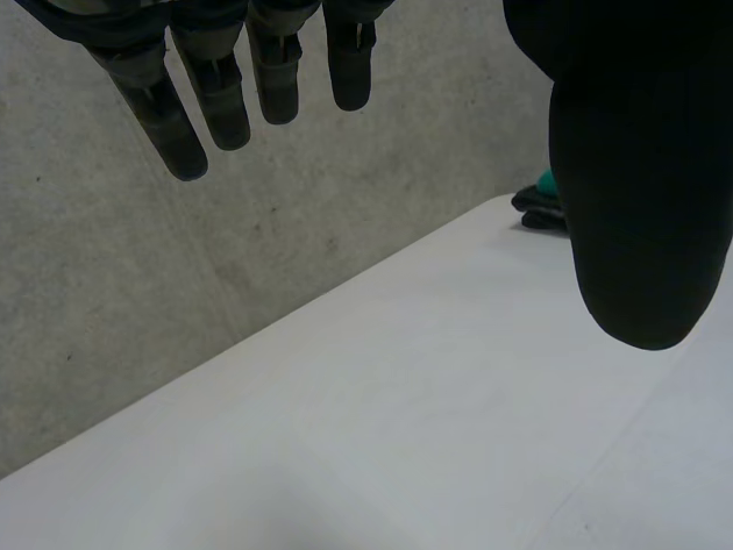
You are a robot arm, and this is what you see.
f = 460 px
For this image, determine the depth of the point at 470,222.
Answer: About 90.4 cm from the camera.
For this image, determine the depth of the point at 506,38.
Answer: About 100.4 cm from the camera.
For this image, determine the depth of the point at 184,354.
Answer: About 67.6 cm from the camera.
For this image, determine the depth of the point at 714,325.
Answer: About 39.5 cm from the camera.
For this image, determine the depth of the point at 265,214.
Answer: About 72.8 cm from the camera.
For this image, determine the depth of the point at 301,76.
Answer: About 73.9 cm from the camera.
